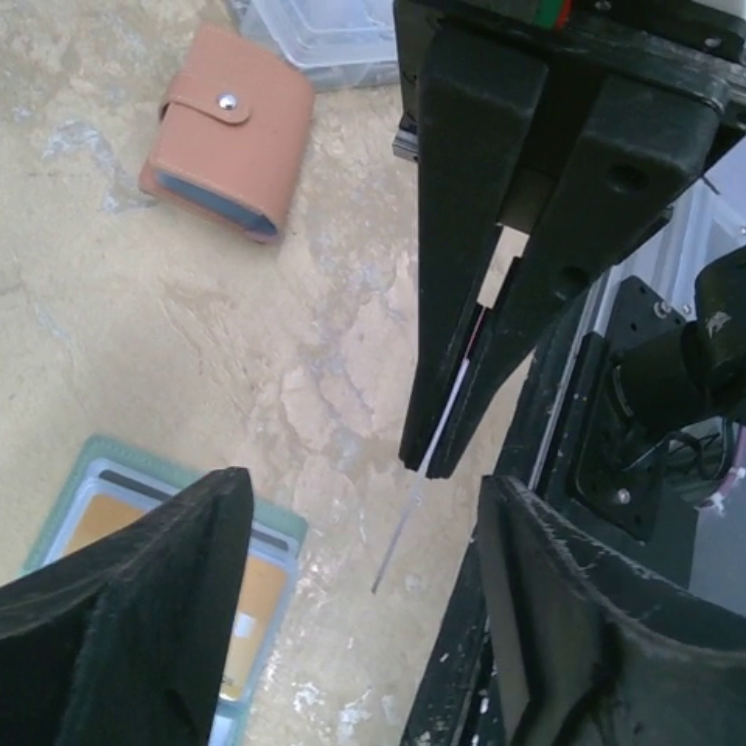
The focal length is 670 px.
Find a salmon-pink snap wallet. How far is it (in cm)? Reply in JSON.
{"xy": [227, 140], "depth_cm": 33.8}
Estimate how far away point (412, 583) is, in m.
0.341
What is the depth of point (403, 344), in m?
0.392
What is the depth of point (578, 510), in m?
0.412
